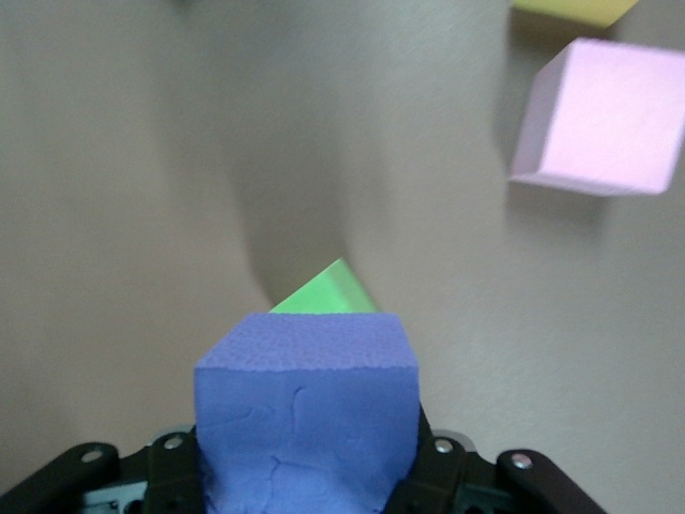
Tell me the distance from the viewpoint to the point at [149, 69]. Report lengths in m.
0.280 m.
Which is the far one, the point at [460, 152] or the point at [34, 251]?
The point at [34, 251].
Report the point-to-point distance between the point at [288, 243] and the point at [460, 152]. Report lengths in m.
0.128 m.
